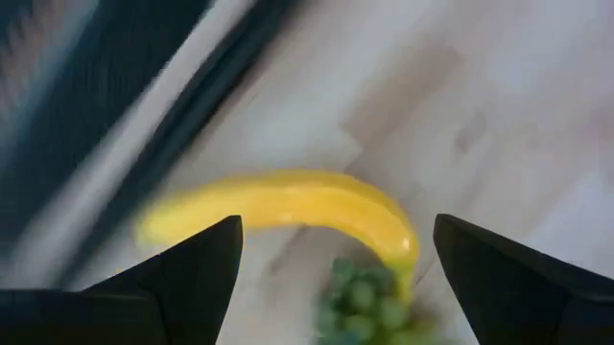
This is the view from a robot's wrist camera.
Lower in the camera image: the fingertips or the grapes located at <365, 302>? The grapes located at <365, 302> is lower in the camera image.
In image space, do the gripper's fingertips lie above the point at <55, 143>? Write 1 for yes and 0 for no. 0.
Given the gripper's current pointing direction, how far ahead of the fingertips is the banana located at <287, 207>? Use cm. Around 7.5 cm forward.
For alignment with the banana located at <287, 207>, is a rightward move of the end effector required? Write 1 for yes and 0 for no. 0
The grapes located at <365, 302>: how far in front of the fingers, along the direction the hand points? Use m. Close to 0.062 m.
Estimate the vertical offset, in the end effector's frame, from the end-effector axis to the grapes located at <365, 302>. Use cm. The up/down offset of the grapes located at <365, 302> from the tool axis, in the gripper's frame, is 8.8 cm down.
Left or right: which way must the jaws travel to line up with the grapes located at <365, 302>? Confirmed: right.
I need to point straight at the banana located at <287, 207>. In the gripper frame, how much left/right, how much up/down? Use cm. The gripper should go 2.4 cm left and 2.8 cm down.
